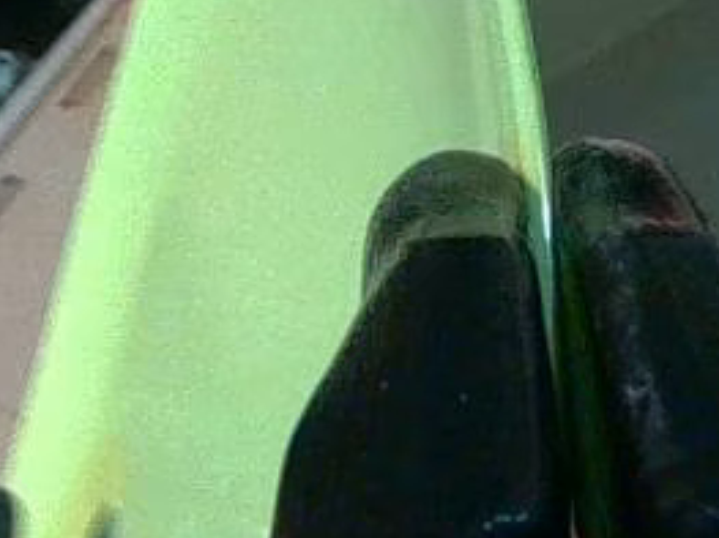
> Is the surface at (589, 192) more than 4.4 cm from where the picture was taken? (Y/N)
Y
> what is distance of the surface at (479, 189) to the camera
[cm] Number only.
8.7
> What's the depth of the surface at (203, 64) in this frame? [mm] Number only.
230
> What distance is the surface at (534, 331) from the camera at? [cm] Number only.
7.2
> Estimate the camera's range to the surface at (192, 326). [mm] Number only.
227
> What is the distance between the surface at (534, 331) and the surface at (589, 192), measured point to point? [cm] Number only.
1.8
